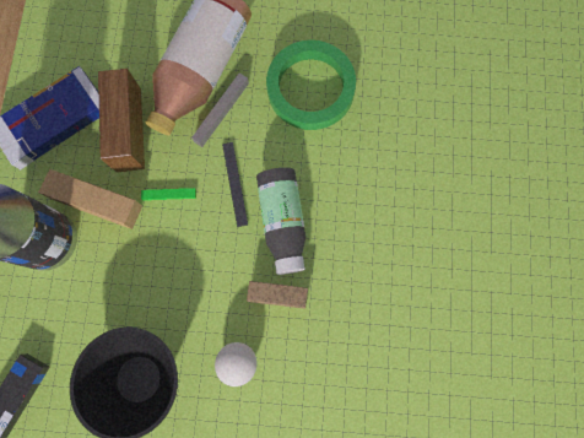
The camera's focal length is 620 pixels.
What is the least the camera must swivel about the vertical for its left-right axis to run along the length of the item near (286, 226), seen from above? 81 degrees
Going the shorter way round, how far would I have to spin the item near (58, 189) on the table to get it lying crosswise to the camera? 20 degrees
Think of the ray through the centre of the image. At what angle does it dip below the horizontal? 80 degrees
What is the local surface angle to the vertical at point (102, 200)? 90 degrees
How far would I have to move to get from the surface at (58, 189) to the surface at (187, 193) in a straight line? 13.7 centimeters
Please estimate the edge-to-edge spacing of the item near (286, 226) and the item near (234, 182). 2.1 centimeters
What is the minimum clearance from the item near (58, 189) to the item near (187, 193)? 0.6 centimeters
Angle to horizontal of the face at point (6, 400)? 0 degrees
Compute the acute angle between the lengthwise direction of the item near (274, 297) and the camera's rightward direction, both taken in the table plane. 7 degrees
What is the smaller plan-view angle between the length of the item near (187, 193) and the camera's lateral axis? 2 degrees
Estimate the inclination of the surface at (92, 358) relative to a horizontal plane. 66 degrees
